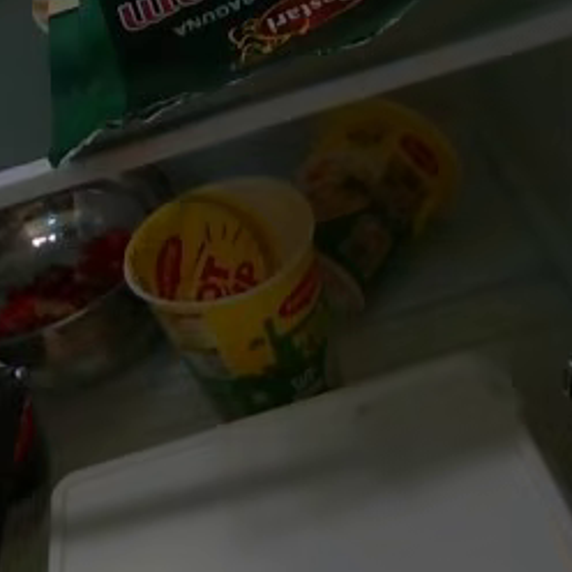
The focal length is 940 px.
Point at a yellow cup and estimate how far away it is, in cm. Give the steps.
Position in the image: (254, 342)
Edges: (202, 187), (266, 409)
Size in the image = √((266 − 202)² + (409 − 187)²) = 231 px
True size ≈ 10.7 cm
Depth = focal length × true size / size in the image = 940 × 10.7 / 231 = 43.5 cm
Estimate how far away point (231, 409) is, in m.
0.441
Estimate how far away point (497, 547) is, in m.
0.334
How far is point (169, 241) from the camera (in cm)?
42.8
